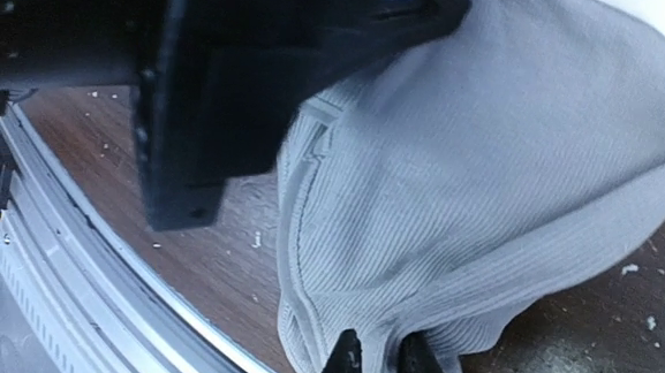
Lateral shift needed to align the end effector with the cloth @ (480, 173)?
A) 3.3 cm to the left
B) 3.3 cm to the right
B)
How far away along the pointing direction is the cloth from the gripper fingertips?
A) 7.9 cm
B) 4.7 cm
B)
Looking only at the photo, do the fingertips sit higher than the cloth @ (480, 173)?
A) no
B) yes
A)
